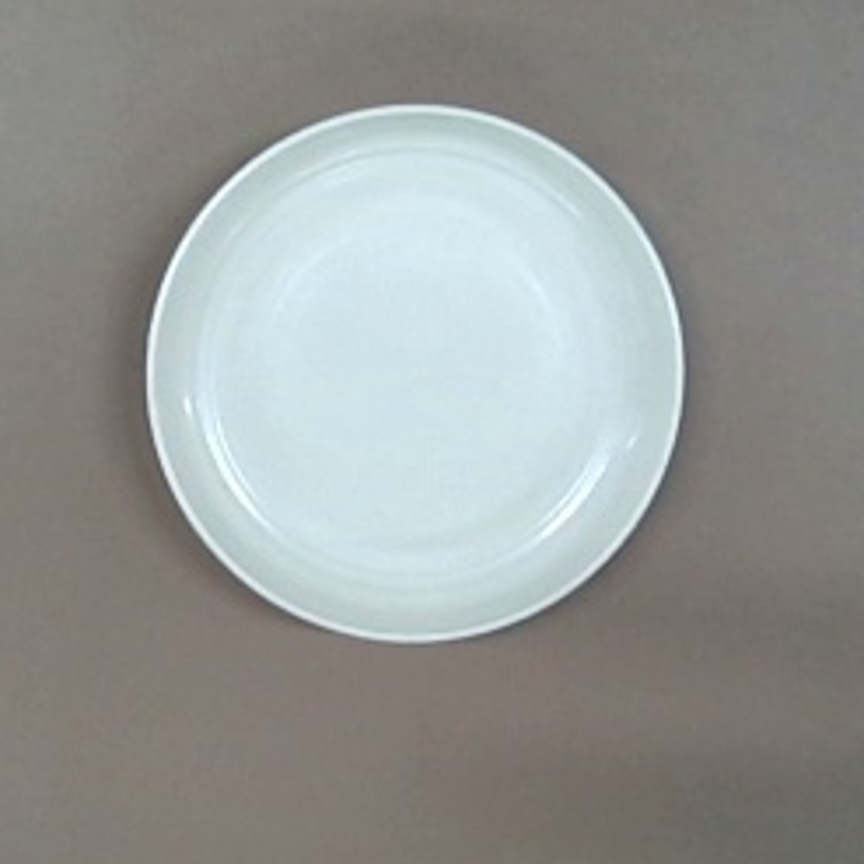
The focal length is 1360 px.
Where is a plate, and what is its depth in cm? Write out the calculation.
Location: (414, 344)
Edge pixels: (414, 106), (414, 641)
Apparent size = 641 - 106 = 535 px
True size ~ 20.1 cm
Depth = focal length * true size / apparent size = 1360 * 20.1 / 535 = 51.1 cm
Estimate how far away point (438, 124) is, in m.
0.49
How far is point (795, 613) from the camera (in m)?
0.54
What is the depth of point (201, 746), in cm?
54.8
